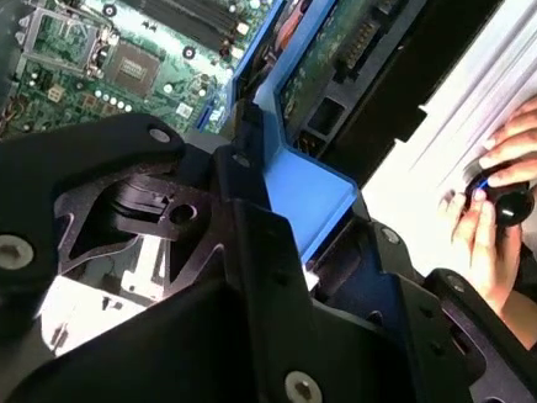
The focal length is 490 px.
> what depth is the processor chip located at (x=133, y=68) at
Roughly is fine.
17 inches
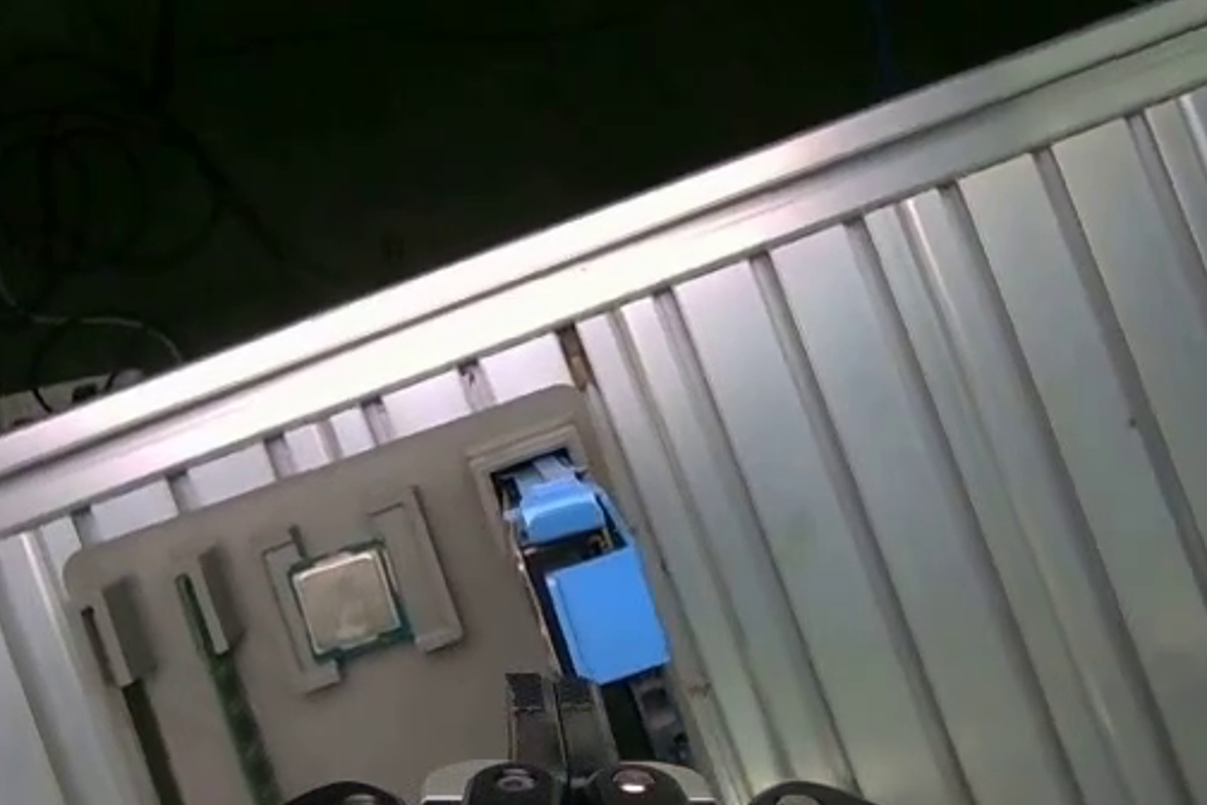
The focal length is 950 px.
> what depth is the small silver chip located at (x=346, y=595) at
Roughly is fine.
13 inches
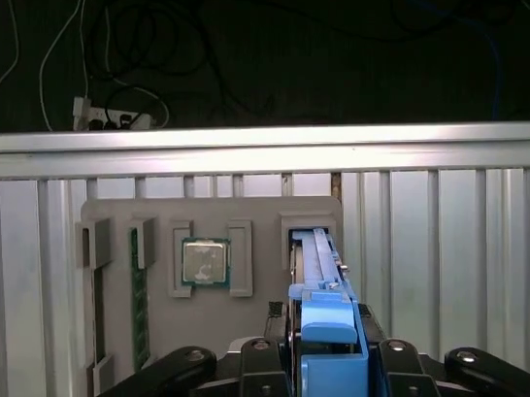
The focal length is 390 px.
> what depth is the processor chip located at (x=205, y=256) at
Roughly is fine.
12 inches
